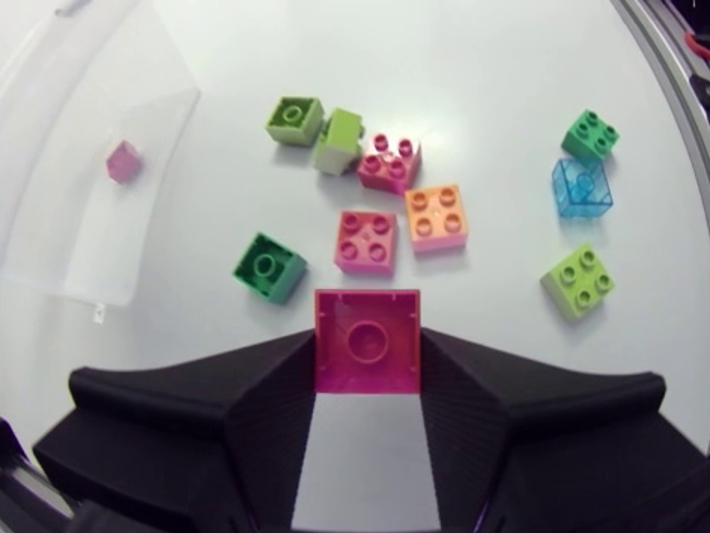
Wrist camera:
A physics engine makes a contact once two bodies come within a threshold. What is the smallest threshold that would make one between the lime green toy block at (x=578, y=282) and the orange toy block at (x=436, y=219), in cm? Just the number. 5
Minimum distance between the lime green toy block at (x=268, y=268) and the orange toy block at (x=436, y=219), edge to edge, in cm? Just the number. 6
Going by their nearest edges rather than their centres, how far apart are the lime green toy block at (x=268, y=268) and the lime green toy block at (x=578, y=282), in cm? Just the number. 14
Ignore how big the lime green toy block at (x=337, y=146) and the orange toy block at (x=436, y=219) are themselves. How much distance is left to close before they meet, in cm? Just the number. 4
